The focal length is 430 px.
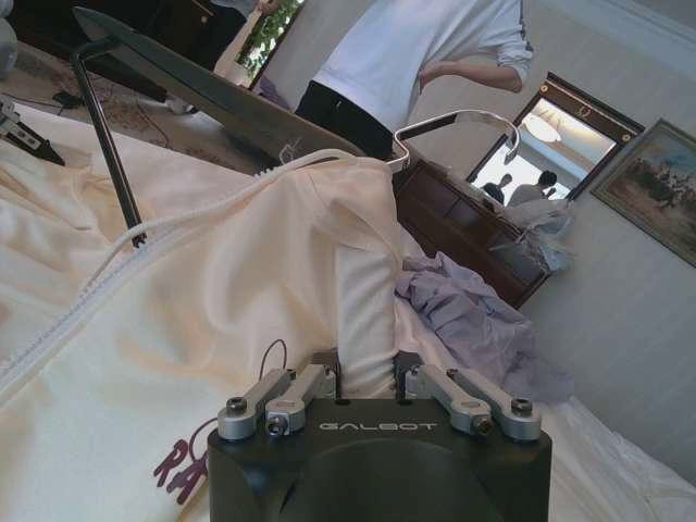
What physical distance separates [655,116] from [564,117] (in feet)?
1.74

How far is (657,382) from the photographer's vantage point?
2735mm

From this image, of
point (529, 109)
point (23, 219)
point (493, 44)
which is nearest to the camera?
point (23, 219)

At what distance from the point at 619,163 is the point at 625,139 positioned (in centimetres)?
15.7

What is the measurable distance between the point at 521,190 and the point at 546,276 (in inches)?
30.66

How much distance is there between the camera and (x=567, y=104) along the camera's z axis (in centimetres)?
296.2

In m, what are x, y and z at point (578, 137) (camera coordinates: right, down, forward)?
(1.630, -0.877, 2.930)

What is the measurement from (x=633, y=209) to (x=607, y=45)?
3.769ft

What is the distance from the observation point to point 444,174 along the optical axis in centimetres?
290.9

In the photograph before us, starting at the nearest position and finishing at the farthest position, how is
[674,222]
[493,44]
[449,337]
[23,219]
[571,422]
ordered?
1. [23,219]
2. [449,337]
3. [571,422]
4. [493,44]
5. [674,222]

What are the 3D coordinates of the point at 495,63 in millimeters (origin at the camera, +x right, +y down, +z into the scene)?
(498, -655, 1382)

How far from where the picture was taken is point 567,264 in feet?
8.64

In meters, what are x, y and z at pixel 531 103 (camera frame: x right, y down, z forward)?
(1.369, -1.165, 3.076)

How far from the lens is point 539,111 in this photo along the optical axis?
3.04 meters

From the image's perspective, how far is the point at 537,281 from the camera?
2.63m

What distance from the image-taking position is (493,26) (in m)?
1.31

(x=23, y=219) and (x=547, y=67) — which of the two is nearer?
(x=23, y=219)

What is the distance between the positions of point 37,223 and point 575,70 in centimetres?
350.2

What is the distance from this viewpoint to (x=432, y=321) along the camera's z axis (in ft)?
2.91

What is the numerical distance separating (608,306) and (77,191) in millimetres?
3219

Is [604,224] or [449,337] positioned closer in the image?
[449,337]

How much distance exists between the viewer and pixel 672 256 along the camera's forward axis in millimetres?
2710

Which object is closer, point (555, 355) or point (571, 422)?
point (571, 422)
